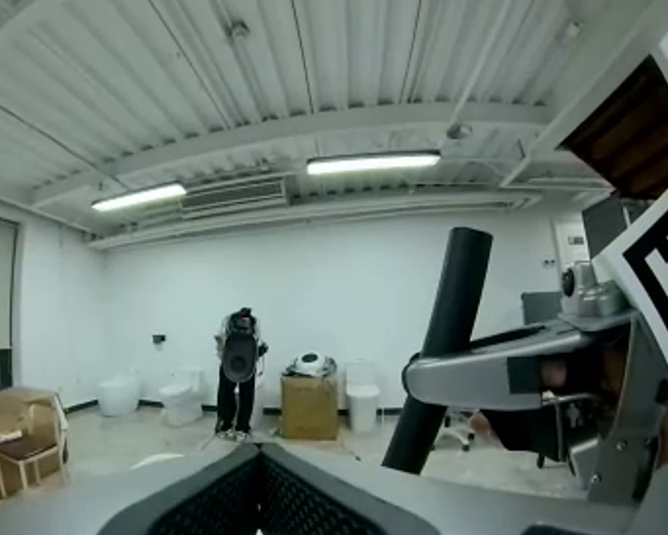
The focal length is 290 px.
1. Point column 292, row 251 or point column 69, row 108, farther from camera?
point column 292, row 251
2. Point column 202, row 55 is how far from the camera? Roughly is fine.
about 1.6 m
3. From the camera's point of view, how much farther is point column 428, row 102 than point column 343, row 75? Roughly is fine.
about 0.4 m
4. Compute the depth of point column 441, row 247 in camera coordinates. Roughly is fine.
about 4.0 m
